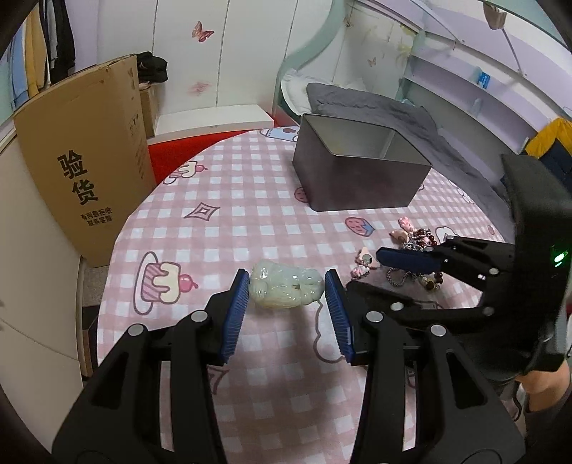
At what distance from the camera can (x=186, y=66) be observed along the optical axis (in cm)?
91.3

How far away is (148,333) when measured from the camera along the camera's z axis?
62 mm

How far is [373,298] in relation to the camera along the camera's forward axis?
0.13m

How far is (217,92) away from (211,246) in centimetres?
127.8

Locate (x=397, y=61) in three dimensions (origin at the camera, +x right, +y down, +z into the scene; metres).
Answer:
(0.899, -1.304, 1.309)

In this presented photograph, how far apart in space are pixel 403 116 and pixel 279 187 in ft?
4.53

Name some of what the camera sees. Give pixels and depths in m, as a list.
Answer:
- pale jade pendant (285, 288): 0.116 m

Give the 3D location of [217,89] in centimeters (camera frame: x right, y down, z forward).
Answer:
(-41.6, -77.5, 110.2)

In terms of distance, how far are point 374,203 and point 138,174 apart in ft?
2.39

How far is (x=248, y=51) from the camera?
3.241 feet

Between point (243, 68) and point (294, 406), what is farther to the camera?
point (243, 68)

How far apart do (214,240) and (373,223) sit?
15.9cm

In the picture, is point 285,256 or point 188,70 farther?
point 188,70

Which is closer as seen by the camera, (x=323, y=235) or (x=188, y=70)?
(x=323, y=235)

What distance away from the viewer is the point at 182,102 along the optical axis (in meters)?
1.06

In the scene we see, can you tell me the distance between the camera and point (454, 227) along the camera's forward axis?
251mm

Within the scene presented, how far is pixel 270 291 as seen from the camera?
0.375 ft

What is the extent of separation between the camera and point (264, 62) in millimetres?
1077
